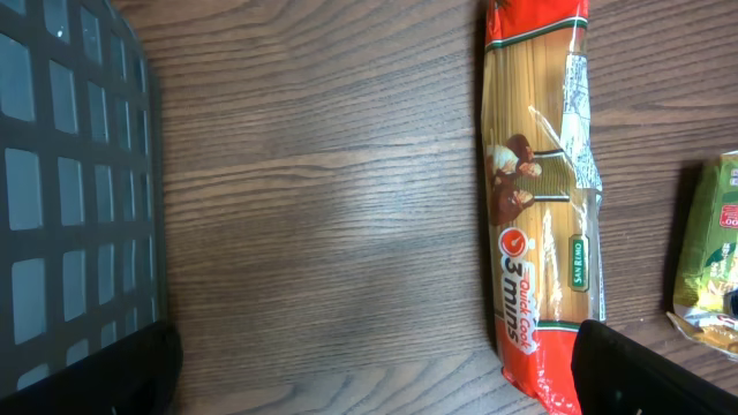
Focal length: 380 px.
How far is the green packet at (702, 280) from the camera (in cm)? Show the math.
Physical size ≈ 12.2 cm
Opposite edges: (702, 172), (702, 341)
Size in the image = 341 − 172 = 169 px
Depth = focal length × physical size ÷ size in the image = 380 × 12.2 ÷ 169 = 27.4 cm
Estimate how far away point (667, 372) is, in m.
0.066
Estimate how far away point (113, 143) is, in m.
0.187
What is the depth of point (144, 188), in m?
0.227
